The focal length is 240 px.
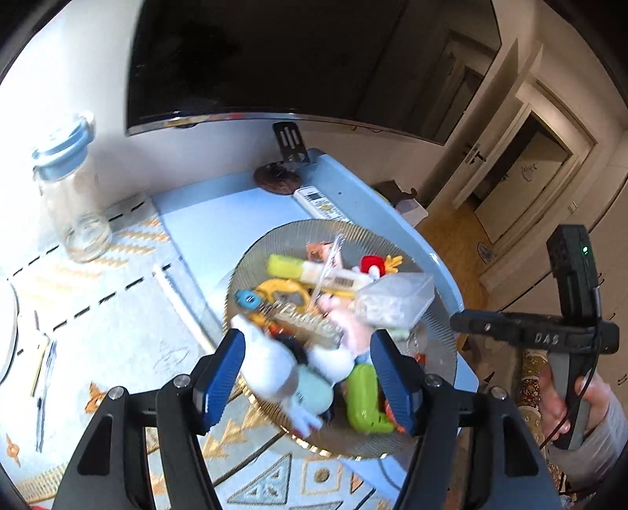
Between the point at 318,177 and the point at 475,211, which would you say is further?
the point at 475,211

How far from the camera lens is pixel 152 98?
0.135 metres

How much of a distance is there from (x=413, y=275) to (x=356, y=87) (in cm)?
27.8

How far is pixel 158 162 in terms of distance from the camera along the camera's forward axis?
0.275 meters

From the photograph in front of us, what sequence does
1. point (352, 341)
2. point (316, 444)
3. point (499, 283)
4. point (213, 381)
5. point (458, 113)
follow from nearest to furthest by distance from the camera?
point (213, 381) < point (316, 444) < point (352, 341) < point (458, 113) < point (499, 283)

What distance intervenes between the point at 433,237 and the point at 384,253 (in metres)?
1.920

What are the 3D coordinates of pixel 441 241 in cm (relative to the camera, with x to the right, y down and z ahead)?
(120.7, -23.6, 196.6)

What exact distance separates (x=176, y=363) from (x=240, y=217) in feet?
0.763

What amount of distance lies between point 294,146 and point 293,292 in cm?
27.4

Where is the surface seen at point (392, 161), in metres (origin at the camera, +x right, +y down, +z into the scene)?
(0.307, -0.393, 0.797)

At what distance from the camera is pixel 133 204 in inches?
11.22

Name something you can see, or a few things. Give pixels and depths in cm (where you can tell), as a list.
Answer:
- phone stand (291,145): 38.0 cm
- patterned mat (118,314): 20.3 cm
- glass jar (71,196)
- gold tag (310,321): 20.5 cm
- ribbed glass plate (353,231)
- white remote (322,202): 42.2 cm

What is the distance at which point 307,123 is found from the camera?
1.358 ft

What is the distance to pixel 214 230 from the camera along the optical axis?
12.88 inches

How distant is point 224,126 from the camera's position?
31.2 cm

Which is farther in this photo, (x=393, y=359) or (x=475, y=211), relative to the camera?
(x=475, y=211)

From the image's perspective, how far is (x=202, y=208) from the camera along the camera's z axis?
0.339 metres

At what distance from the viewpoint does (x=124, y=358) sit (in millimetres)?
181
